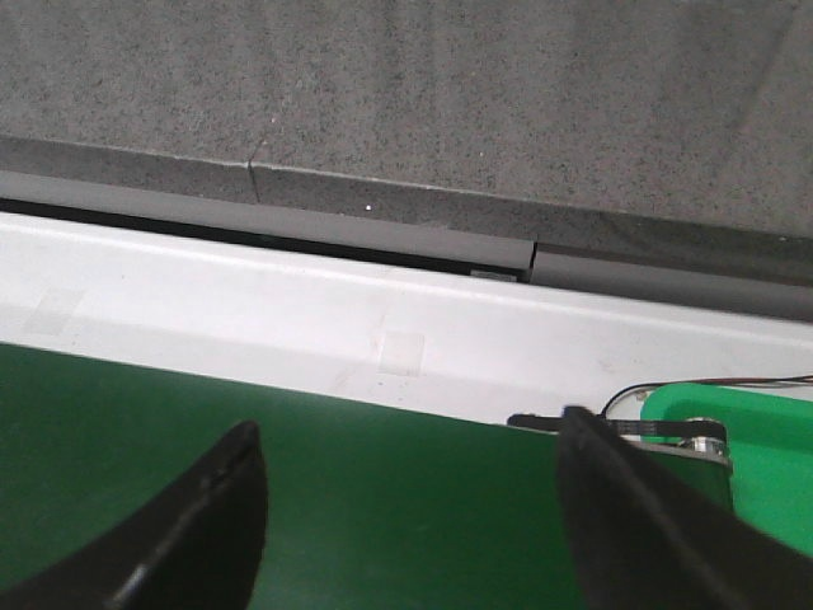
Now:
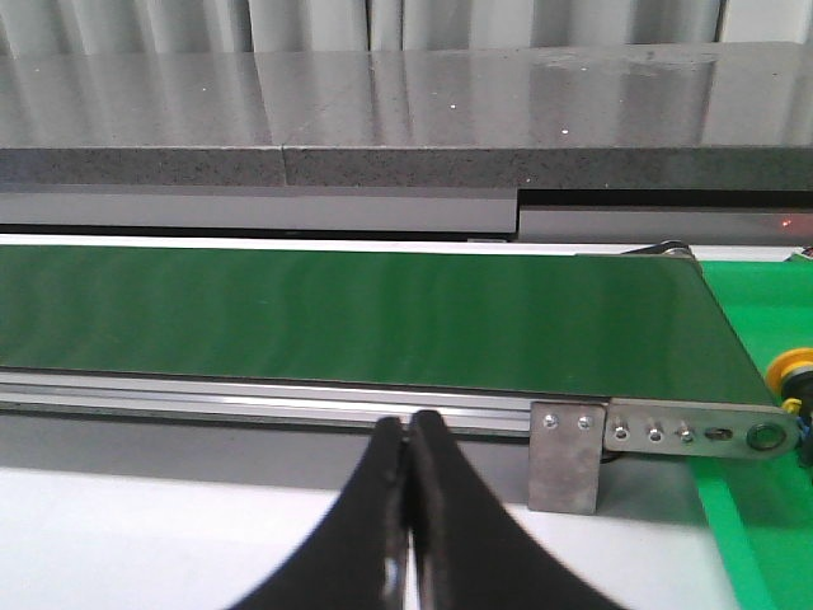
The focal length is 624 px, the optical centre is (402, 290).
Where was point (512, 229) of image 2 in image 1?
[525, 266]
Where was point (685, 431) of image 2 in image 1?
out of view
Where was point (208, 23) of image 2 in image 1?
out of view
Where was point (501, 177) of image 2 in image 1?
[517, 228]
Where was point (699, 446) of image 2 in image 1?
out of view
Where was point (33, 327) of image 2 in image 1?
out of view
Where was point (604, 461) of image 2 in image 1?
out of view
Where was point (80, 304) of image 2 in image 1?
out of view
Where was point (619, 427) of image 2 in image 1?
out of view
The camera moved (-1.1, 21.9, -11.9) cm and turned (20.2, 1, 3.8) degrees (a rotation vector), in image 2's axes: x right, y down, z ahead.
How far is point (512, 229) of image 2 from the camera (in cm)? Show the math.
Same point in image 1: (525, 266)
Lens distortion: small
With the camera's turn undone = (525, 266) rotated by (-20.2, -1, -3.8) degrees = (525, 484)
Disparity in y = 484 - 229 = 255 px
Pixels from centre = 484 - 290 = 194 px
Depth = (focal length * move down - pixels from centre * move ahead) / disparity = (624 * 21.9 - 194 * (-11.9)) / 255 = (13665.6 - (-2308.6)) / 255 = 15974.2 / 255 = 62.6 cm
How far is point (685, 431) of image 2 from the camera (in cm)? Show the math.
Same point in image 1: out of view, so can't triangulate
Depth by eye: about 28.3 cm
